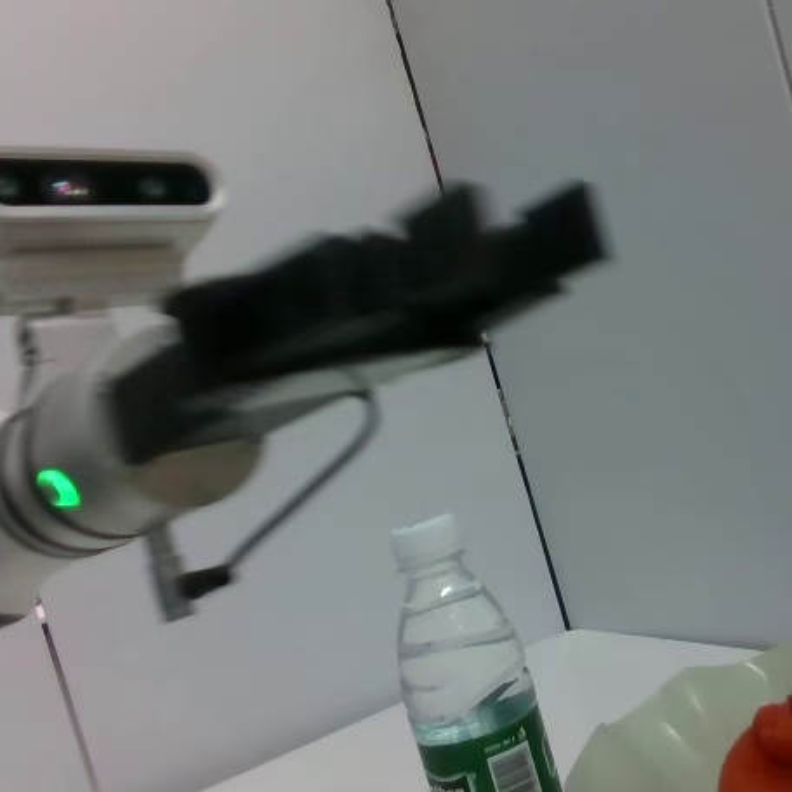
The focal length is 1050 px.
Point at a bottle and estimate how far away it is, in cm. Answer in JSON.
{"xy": [468, 712], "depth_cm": 47.5}
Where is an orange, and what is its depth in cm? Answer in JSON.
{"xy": [789, 756], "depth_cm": 42.1}
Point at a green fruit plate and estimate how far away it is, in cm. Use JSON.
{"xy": [676, 739], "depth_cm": 52.8}
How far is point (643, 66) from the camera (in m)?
0.700
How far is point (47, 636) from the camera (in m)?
0.783
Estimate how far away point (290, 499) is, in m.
0.855
